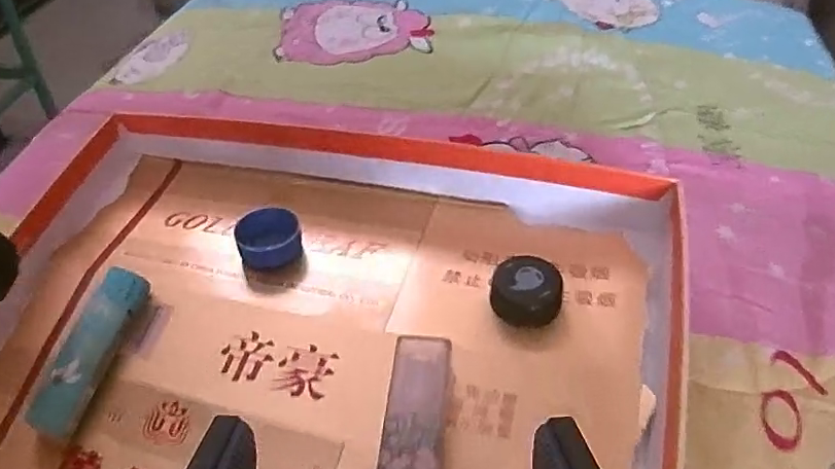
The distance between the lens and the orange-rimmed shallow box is 8.7 in.
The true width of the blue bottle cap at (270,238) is 1.2 in.
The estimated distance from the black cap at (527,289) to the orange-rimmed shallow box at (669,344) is 2.4 in.
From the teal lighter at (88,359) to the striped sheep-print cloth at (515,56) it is 12.3 in.
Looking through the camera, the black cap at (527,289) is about 9.7 in away.
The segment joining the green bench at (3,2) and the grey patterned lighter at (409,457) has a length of 65.2 in.
